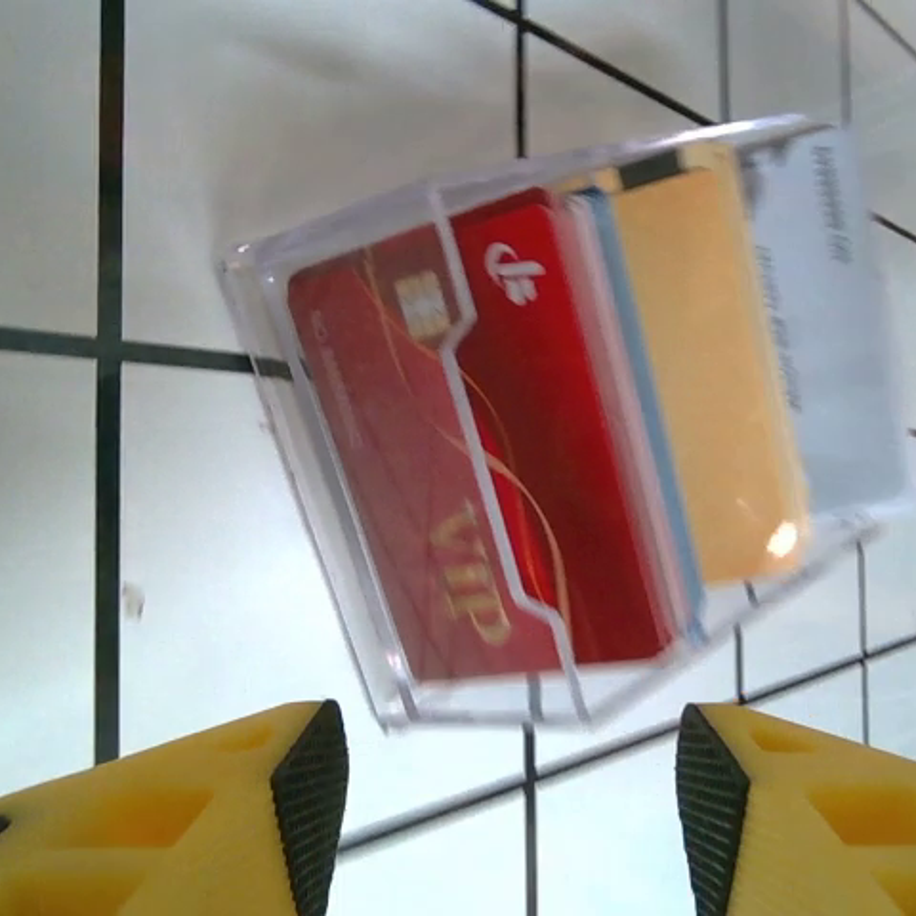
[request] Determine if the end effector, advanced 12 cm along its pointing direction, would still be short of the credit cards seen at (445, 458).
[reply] nope
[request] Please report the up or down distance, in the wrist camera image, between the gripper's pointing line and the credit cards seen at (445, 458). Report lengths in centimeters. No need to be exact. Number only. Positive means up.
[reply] 1
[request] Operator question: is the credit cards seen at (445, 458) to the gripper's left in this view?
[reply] yep
